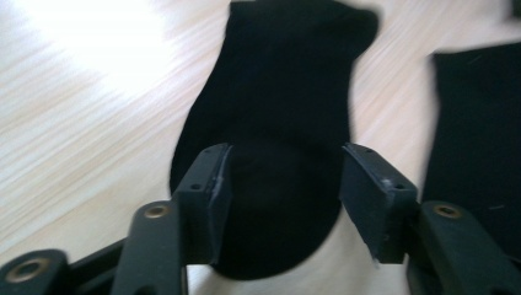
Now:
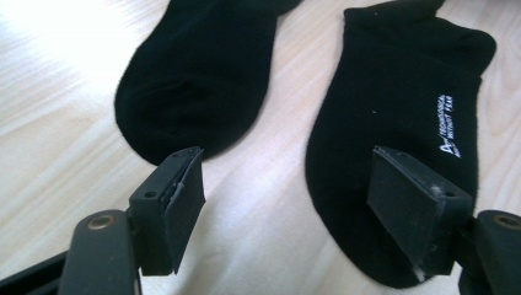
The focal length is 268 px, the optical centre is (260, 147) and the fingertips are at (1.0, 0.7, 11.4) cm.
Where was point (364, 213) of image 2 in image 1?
out of view
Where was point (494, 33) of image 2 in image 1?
out of view
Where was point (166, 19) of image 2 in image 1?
[220, 66]
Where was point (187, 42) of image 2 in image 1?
[248, 100]
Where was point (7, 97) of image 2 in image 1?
[47, 173]
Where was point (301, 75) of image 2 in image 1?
[388, 144]
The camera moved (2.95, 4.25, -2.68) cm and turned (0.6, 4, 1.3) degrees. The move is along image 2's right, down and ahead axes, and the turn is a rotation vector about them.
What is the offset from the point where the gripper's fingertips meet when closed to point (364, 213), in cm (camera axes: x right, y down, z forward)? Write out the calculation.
Match in image 1: out of view, so can't triangulate
Depth ≈ 12.1 cm
Right of the camera = (x − centre x) × depth / focal length = (364 − 260) × 12.1 / 268 = 4.7 cm
Down from the camera = (y − centre y) × depth / focal length = (213 − 147) × 12.1 / 268 = 3.0 cm
Offset = (right, down, depth) − fingertips = (4.7, 3.0, 12.1) − (1.0, 0.7, 11.4) = (3.7, 2.3, 0.7) cm
Between the fingers? no
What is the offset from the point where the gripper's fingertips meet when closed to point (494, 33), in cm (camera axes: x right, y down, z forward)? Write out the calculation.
Match in image 1: out of view, so can't triangulate
Depth ≈ 20.0 cm
Right of the camera ≈ 17.6 cm
Down from the camera ≈ -8.6 cm
Offset = (right, down, depth) − fingertips = (17.6, -8.6, 20.0) − (1.0, 0.7, 11.4) = (16.6, -9.3, 8.6) cm
Between the fingers? no
